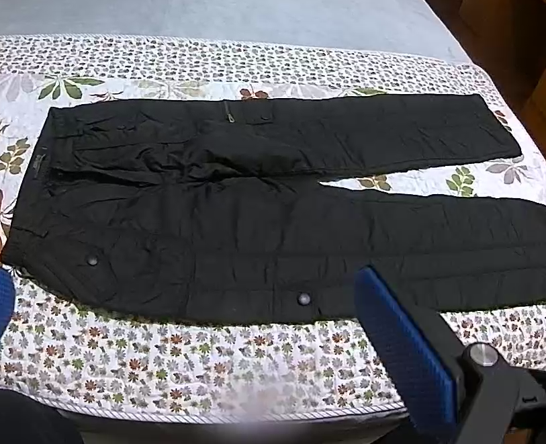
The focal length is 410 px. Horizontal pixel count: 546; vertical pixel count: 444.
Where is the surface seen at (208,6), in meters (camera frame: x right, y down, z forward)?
(-0.158, -0.579, 0.993)

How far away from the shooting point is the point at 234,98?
2.559 ft

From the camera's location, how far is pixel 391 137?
0.75 metres

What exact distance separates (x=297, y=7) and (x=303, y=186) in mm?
689

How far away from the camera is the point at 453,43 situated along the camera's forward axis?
3.674 feet

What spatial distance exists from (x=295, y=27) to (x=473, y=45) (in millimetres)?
1779

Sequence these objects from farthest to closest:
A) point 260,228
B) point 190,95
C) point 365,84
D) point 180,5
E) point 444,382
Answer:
point 180,5 > point 365,84 > point 190,95 > point 260,228 > point 444,382

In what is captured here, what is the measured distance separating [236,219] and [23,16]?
82.7 cm

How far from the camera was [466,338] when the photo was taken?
1.720 feet

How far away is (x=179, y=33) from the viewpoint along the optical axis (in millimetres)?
889

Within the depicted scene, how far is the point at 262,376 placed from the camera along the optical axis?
468 millimetres

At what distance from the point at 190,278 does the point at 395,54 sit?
0.80 m

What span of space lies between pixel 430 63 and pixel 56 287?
99.7cm

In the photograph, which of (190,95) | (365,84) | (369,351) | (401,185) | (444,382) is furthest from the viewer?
(365,84)

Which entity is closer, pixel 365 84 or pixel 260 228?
pixel 260 228

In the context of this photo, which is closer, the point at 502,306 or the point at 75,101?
the point at 502,306

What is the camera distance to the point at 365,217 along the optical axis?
0.61m

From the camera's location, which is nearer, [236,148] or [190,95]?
[236,148]

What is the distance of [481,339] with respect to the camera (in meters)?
0.53

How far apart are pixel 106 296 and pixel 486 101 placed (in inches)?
37.49

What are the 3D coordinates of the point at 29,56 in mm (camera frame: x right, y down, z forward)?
(-532, -360, 741)

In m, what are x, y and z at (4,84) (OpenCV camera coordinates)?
(-0.541, -0.269, 0.671)

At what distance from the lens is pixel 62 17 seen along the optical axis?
0.85m
